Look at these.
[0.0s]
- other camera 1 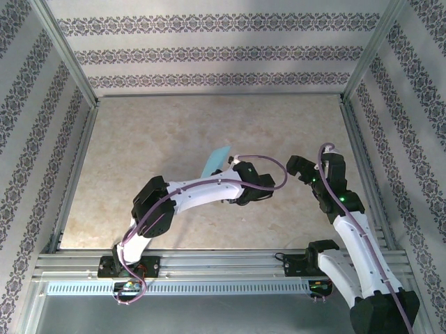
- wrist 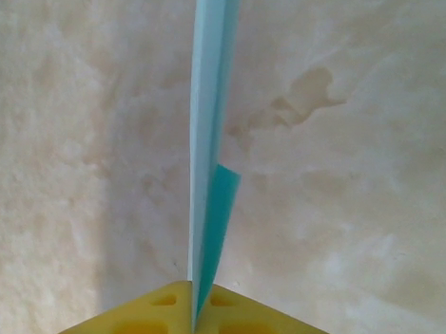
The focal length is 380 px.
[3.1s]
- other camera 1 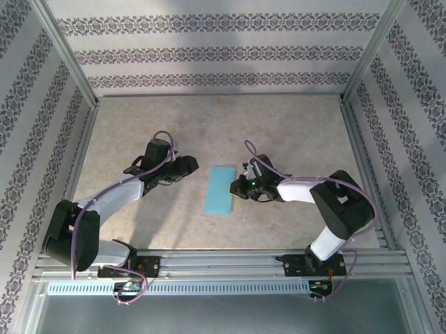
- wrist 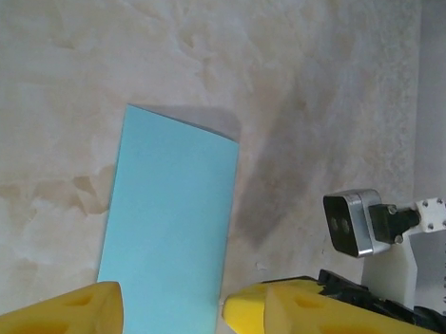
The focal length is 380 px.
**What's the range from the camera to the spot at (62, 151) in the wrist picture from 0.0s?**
approximately 393 mm

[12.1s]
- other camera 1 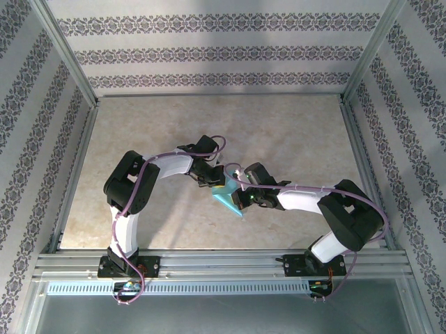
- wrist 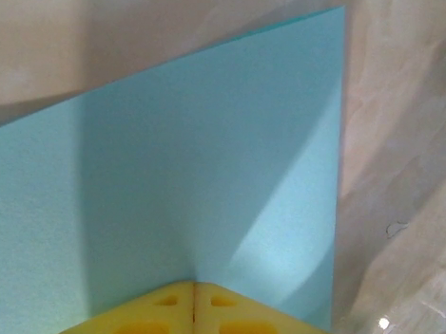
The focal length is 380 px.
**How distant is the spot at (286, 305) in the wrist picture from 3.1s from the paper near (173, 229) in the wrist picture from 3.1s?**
approximately 162 mm

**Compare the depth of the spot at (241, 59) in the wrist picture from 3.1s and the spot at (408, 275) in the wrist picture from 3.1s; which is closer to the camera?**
the spot at (408, 275) in the wrist picture from 3.1s

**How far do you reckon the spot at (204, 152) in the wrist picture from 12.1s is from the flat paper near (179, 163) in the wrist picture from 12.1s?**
approximately 6 mm

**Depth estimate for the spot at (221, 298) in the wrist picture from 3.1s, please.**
approximately 275 mm

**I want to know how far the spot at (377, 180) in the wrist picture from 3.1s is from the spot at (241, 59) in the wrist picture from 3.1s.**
approximately 319 mm

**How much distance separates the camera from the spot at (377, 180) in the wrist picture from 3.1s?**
approximately 519 mm

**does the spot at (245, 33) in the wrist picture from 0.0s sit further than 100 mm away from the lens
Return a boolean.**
true

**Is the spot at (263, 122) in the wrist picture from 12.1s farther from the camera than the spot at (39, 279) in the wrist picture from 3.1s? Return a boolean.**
false

